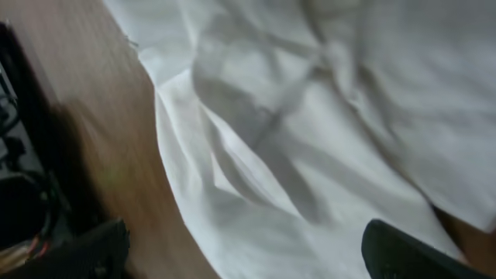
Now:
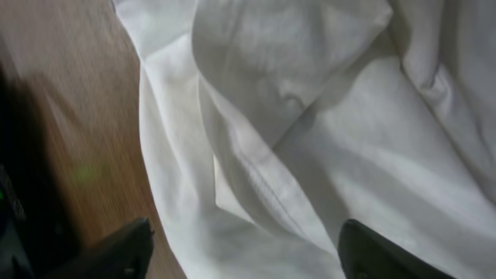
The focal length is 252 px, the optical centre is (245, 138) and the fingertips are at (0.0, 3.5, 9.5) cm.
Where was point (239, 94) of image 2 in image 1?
[224, 109]
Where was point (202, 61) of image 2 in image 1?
[200, 92]
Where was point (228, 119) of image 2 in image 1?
[218, 126]
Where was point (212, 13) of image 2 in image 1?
[204, 60]
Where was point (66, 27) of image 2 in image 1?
[94, 64]
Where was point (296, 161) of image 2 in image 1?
[268, 153]
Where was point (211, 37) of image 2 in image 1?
[205, 75]
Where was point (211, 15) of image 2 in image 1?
[204, 62]
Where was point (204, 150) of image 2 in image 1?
[204, 149]
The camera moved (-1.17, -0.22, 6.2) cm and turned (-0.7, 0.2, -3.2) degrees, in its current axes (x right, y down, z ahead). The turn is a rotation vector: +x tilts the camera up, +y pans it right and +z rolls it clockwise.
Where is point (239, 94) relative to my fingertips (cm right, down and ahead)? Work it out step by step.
Same point in image 1: (224, 109)
Lens distortion: small
With the camera's turn undone = (224, 109) rotated by (0.7, -0.2, 3.2) degrees = (225, 105)
Disparity in x = 225 - 239 = -14 px
Pixels from centre = 225 - 245 = -20 px
Depth = (focal length * move right - pixels from centre * move ahead) / disparity = (252 * (-1.17) - (-20) * 6.2) / (-14) = (-294.84 - (-124)) / (-14) = -170.84 / (-14) = 12.2 cm
Right of the camera = (x - centre x) * depth / focal length = (239 - 245) * 12.2 / 252 = -0.3 cm
Down from the camera = (y - centre y) * depth / focal length = (94 - 138) * 12.2 / 252 = -2.1 cm
From the fingertips = (right, down, depth) - fingertips = (-0.3, -2.1, 12.2) - (0.0, 3.5, 9.5) = (-0.3, -5.6, 2.7) cm
Between the fingers? no
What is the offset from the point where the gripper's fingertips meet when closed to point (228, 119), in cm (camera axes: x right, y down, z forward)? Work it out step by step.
Same point in image 1: (218, 126)
Lens distortion: small
With the camera's turn undone = (218, 126) rotated by (0.7, -0.2, 3.2) degrees = (218, 121)
Disparity in x = 218 - 228 = -10 px
Pixels from centre = 218 - 245 = -27 px
Depth = (focal length * move right - pixels from centre * move ahead) / disparity = (252 * (-1.17) - (-27) * 6.2) / (-10) = (-294.84 - (-167.4)) / (-10) = -127.44 / (-10) = 12.7 cm
Right of the camera = (x - centre x) * depth / focal length = (228 - 245) * 12.7 / 252 = -0.9 cm
Down from the camera = (y - centre y) * depth / focal length = (119 - 138) * 12.7 / 252 = -1.0 cm
From the fingertips = (right, down, depth) - fingertips = (-0.9, -1.0, 12.7) - (0.0, 3.5, 9.5) = (-0.9, -4.5, 3.2) cm
Between the fingers? no
